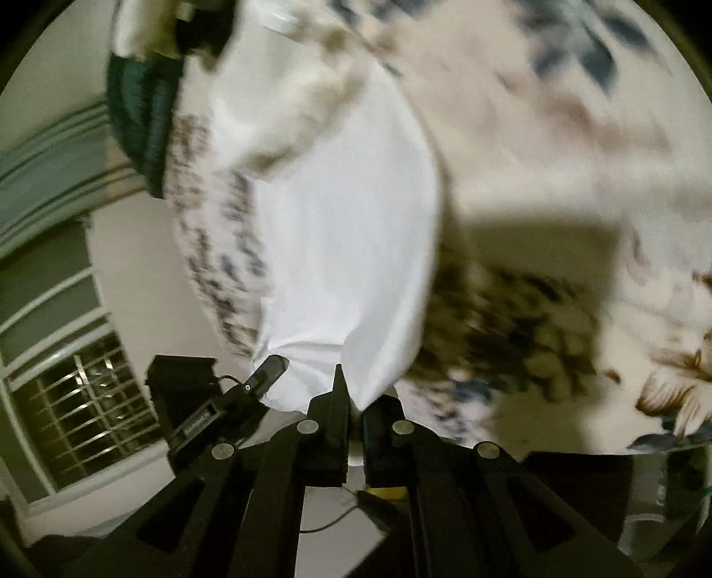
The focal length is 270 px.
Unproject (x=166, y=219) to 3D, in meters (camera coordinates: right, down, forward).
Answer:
(-1.002, -0.439, 1.170)

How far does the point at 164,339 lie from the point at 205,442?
129.6 centimetres

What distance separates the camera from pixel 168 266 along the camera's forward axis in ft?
3.864

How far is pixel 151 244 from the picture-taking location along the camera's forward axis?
3.705 ft

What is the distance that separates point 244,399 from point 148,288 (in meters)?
1.344

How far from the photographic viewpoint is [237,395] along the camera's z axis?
19.7 centimetres

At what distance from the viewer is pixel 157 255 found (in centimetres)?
114.8

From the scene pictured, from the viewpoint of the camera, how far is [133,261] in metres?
1.076

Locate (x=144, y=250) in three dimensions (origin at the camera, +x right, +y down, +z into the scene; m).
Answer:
(-1.092, -0.271, 1.111)

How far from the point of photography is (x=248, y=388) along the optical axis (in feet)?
0.660

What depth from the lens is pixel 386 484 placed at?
0.070 meters

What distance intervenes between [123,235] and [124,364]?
0.678 metres

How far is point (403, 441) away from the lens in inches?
2.96

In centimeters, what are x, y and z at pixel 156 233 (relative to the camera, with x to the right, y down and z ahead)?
(-103.9, -36.1, 114.5)

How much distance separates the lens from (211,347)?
1.258 metres
